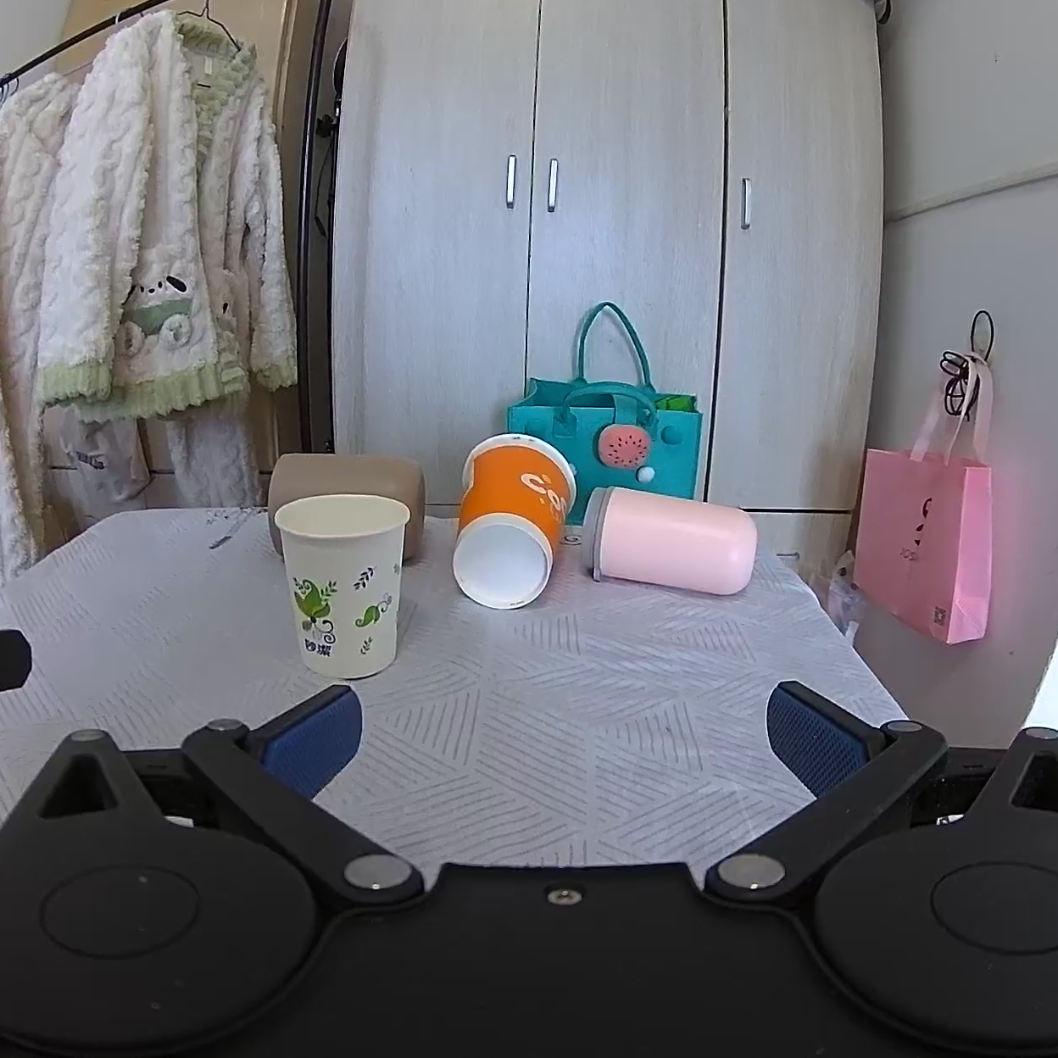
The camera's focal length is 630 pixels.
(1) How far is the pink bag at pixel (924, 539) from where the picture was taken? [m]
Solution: 0.880
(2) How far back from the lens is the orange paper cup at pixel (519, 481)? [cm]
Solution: 41.8
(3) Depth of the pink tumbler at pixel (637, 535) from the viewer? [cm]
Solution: 41.5
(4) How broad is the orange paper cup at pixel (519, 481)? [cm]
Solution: 6.7
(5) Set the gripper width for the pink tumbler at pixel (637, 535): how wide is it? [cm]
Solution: 6.0
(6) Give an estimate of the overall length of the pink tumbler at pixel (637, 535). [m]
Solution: 0.116
